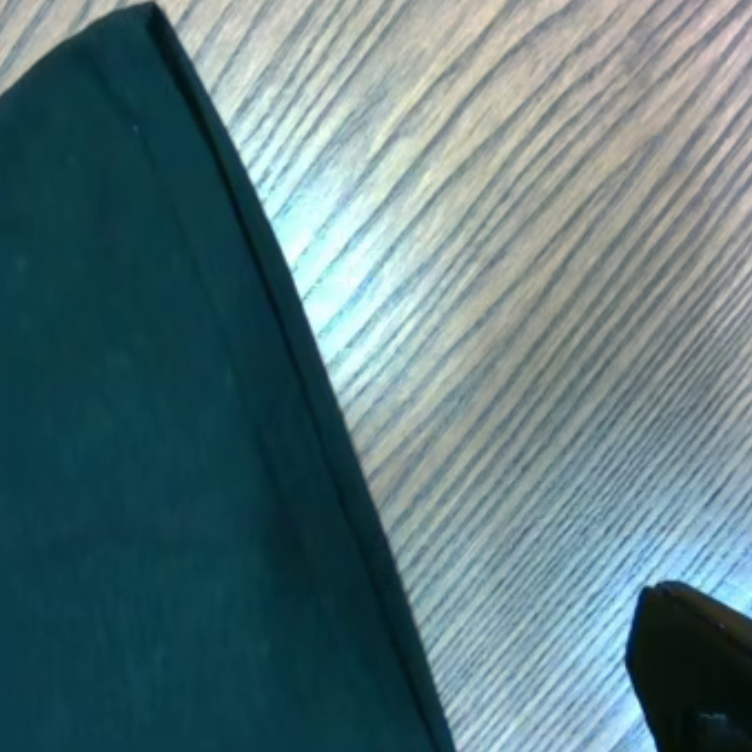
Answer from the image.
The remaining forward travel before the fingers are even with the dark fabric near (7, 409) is 0.122 meters.
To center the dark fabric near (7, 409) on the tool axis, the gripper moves 0.089 meters to the left and 0.036 meters down.
